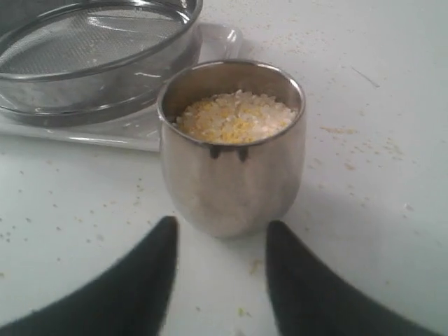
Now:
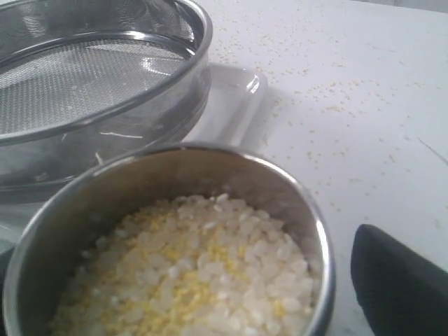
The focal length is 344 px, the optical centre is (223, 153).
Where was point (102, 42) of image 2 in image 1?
[100, 9]
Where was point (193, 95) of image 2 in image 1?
[193, 44]
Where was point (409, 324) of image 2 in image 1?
on the gripper
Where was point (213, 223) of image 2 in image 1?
[239, 101]
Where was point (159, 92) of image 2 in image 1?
[177, 41]
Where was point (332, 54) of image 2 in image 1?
[287, 11]
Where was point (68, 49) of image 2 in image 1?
[72, 16]
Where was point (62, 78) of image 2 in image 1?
[74, 40]
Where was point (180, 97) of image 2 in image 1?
[188, 45]
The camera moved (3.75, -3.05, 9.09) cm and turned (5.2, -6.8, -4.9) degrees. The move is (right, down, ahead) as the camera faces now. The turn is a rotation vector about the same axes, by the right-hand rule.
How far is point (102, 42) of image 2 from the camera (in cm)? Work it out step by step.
Same point in image 1: (100, 9)
Lens distortion: small
Corrected for the turn = (100, 9) rotated by (-5.2, 6.8, 4.9) degrees = (158, 41)
Disparity in x = 158 - 102 = 56 px
Pixels from centre = 158 - 223 = -65 px
Depth = (focal length * move right - pixels from centre * move ahead) / disparity = (344 * 3.75 - (-65) * 9.09) / 56 = (1290 - (-590.85)) / 56 = 1880.85 / 56 = 33.6 cm
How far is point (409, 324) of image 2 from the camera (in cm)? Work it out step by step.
Same point in image 1: it moves with the camera, so can't triangulate
Depth by eye: about 8.6 cm
